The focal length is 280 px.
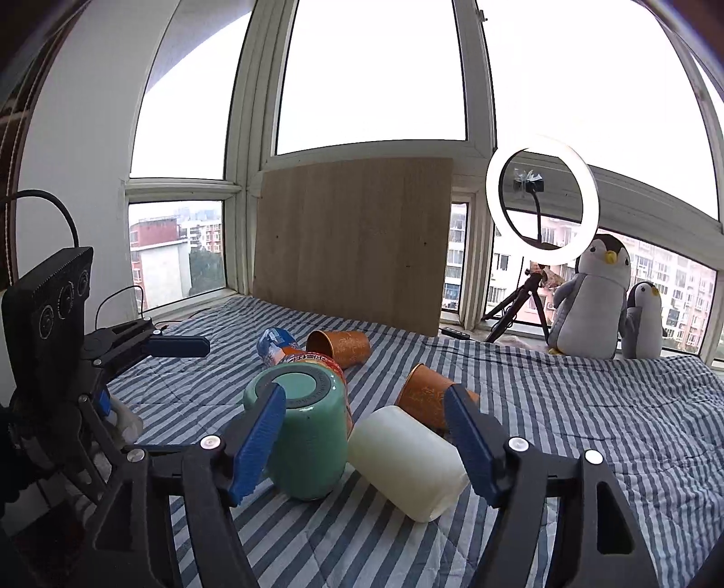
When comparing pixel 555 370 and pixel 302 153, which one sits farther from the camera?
pixel 302 153

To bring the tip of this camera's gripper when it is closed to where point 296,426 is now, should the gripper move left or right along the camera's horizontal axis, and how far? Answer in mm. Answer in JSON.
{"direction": "left", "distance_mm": 44}

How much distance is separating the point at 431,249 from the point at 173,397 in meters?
0.558

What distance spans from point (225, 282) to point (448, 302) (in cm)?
73.1

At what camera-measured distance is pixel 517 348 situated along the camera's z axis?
0.498 m

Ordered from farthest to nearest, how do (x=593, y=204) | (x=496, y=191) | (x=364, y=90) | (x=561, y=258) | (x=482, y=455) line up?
(x=364, y=90)
(x=496, y=191)
(x=561, y=258)
(x=593, y=204)
(x=482, y=455)

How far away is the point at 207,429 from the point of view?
27.5 centimetres

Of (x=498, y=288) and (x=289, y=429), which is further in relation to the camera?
(x=498, y=288)

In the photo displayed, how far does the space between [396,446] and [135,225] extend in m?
0.786

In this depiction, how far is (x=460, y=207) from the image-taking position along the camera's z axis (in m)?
0.621

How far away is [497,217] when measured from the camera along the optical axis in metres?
0.513

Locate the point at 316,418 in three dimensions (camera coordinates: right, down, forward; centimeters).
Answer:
(-3.1, 6.7, 16.7)

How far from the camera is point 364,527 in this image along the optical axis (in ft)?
0.595

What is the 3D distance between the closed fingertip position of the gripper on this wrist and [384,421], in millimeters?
110

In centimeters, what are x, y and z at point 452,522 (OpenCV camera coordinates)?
(7.6, 18.1, 18.1)

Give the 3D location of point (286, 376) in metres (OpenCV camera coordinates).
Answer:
(-0.058, 0.048, 0.200)

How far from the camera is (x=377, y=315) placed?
65.3cm

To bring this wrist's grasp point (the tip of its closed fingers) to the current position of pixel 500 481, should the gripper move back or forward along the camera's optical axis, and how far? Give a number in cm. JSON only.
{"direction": "back", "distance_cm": 7.0}

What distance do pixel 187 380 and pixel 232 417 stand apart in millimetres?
130

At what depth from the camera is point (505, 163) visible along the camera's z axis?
441 millimetres

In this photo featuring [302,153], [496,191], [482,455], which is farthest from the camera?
[302,153]

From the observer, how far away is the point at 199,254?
761 millimetres

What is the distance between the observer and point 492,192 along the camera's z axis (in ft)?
1.630

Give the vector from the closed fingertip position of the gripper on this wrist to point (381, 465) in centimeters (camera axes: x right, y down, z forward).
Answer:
(1.2, 8.0, 6.0)

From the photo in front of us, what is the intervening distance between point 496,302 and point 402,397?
1.556 ft

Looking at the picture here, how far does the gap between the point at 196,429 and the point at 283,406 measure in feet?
0.842

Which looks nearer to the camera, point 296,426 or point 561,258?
point 296,426
